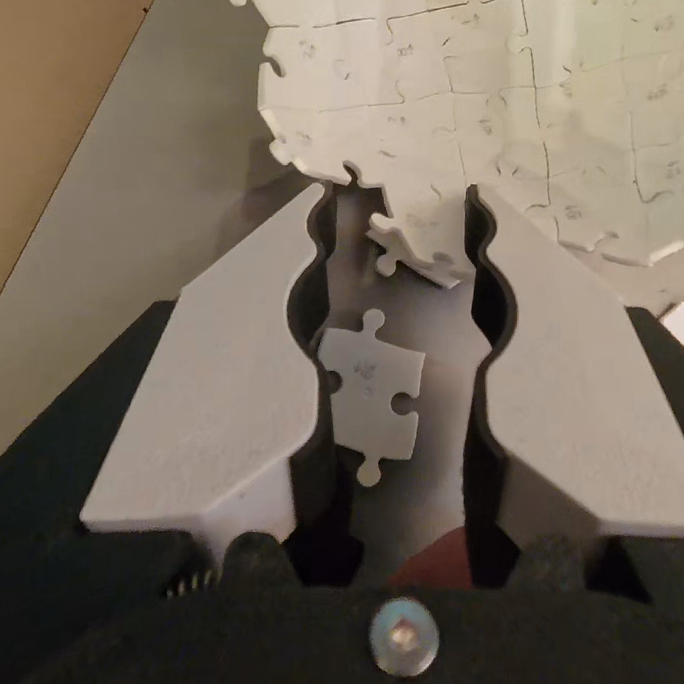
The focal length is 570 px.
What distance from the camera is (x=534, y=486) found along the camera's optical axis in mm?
69

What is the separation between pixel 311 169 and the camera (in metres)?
0.130

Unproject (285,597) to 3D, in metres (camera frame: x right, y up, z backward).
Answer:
(-0.005, -0.022, -0.058)

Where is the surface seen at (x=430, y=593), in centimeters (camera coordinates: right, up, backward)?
(0.9, -2.2, -5.7)

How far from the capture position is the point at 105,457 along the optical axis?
0.076m

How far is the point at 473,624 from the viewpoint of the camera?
0.054 m

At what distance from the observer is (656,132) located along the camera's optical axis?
119 millimetres

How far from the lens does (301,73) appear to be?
0.423 feet

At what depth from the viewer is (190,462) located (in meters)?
0.074

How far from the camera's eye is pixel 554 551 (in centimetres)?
6.2

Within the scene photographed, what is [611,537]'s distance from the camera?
6.4 centimetres
